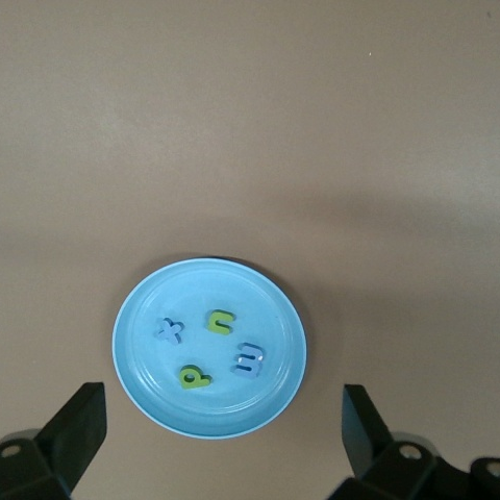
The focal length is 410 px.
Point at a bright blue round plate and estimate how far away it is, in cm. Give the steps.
Position in the image: (209, 341)
Opposite edges: (113, 348), (305, 348)
Apparent span = 305 - 113 = 192 px
True span ≈ 19.9 cm
Depth = focal length * true span / apparent span = 410 * 19.9 / 192 = 42.5 cm
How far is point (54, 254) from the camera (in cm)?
42.5
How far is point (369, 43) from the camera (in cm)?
37.4
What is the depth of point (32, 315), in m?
0.440
